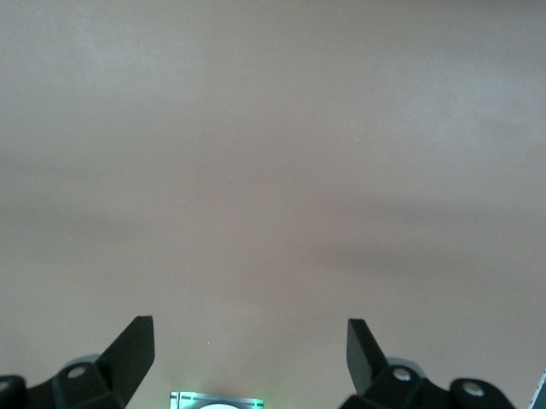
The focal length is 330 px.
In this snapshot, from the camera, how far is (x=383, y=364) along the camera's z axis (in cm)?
11.5

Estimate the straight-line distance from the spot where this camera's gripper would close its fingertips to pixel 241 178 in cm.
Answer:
41.6

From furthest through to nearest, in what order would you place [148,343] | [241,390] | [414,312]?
[241,390] > [414,312] > [148,343]

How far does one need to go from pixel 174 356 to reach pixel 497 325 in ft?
2.110

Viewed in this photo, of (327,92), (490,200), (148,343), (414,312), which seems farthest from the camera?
(414,312)

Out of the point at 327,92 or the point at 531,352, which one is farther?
the point at 531,352

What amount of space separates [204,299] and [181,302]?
45 mm

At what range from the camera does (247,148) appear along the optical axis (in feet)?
1.805

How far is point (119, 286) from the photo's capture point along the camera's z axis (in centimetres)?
61.4

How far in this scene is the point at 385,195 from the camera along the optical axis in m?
0.573

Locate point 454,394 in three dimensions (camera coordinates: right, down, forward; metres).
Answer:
(0.052, 0.055, 0.096)

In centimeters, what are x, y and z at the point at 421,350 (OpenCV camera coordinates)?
(29.3, 29.1, 65.7)

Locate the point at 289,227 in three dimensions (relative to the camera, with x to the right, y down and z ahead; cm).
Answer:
(2.6, 3.9, 58.7)

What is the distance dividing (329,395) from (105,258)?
527 mm

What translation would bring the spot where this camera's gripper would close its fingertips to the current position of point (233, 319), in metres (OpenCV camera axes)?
(-0.070, 0.160, 0.470)

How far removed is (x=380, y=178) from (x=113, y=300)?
0.539 m

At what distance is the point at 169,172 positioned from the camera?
55.9cm

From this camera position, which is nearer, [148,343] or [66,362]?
[148,343]

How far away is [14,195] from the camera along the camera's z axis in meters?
0.565

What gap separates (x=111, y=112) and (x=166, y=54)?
131 millimetres

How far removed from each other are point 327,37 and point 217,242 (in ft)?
1.259

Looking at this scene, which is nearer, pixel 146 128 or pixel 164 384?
pixel 146 128

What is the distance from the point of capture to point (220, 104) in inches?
20.91

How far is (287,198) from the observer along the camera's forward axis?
1.880ft

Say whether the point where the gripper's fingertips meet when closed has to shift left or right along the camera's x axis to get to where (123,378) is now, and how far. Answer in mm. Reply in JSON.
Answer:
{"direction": "left", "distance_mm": 45}

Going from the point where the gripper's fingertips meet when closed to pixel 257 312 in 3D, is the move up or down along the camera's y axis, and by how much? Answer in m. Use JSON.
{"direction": "down", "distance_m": 0.144}

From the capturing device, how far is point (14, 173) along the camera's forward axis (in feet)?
1.819
